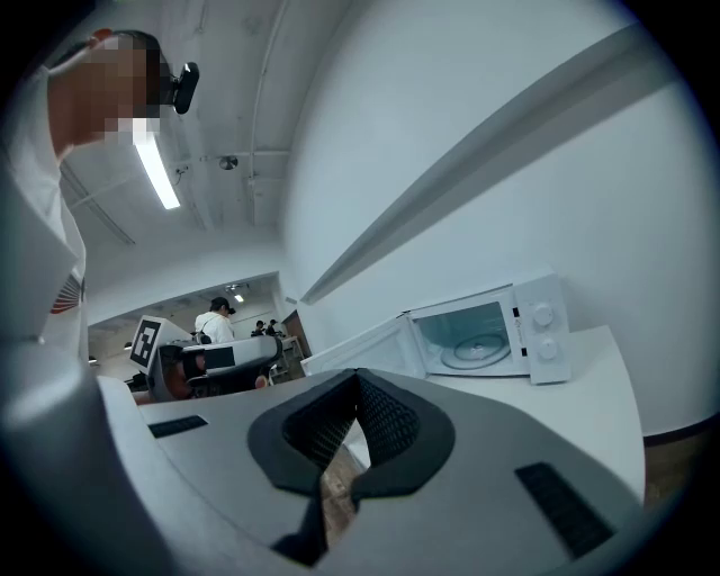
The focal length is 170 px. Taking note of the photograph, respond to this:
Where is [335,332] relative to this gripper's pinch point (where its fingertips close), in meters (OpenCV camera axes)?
(-0.324, 0.561, 2.102)

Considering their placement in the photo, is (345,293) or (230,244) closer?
(345,293)

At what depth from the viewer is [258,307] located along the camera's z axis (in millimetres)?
4473

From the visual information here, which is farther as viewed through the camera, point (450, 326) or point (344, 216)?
point (344, 216)

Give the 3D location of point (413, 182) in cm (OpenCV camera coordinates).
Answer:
(22.0, -43.4, 63.2)

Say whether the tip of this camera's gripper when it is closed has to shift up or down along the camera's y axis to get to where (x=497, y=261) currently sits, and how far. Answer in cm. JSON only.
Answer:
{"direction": "up", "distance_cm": 15.3}

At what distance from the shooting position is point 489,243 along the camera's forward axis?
58.2 centimetres

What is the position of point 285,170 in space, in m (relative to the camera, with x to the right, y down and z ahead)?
(-1.036, -1.594, 1.964)

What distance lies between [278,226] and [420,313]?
321.1 cm

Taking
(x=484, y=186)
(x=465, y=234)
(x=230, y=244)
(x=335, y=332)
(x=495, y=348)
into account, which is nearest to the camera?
(x=495, y=348)

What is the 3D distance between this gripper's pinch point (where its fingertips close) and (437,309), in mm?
432

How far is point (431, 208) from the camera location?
0.759 metres

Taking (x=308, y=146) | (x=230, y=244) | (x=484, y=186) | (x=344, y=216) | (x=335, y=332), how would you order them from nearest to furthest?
(x=484, y=186)
(x=344, y=216)
(x=308, y=146)
(x=335, y=332)
(x=230, y=244)

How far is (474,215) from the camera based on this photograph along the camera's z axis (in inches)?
23.71

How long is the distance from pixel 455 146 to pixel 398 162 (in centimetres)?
26.4

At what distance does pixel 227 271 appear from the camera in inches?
97.58

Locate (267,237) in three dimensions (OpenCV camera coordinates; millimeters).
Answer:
(-1775, -921, 2937)

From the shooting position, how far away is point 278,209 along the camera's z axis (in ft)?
8.821

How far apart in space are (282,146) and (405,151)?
1.858m

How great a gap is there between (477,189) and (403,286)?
0.665 m

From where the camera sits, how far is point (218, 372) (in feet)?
0.431

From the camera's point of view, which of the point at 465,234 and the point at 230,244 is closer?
the point at 465,234

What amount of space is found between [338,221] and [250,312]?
4517 mm

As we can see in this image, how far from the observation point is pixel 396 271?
1.068m

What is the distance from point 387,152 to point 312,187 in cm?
97.0

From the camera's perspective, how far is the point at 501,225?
1.724 ft

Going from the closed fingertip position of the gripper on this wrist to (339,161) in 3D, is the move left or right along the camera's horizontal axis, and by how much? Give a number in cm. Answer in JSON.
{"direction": "left", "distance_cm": 13.8}
